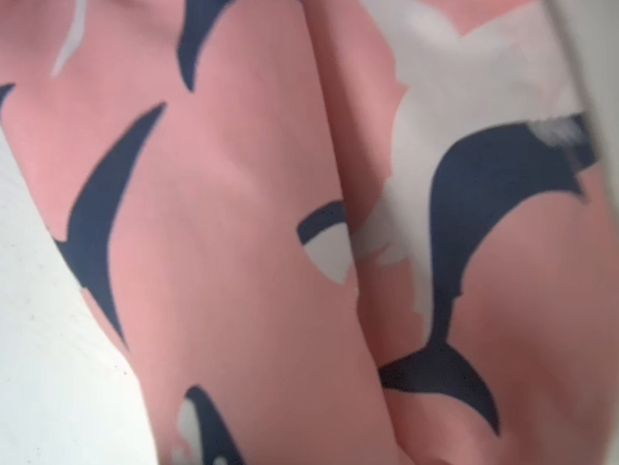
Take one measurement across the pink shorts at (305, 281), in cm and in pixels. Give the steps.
Actual size ≈ 14.2 cm
Edges: (125, 352), (602, 165)
Size in the image = √((602 − 125)² + (352 − 165)²) = 512 px
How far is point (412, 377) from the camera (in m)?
0.135
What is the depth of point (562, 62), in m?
0.121
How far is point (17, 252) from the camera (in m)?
0.166
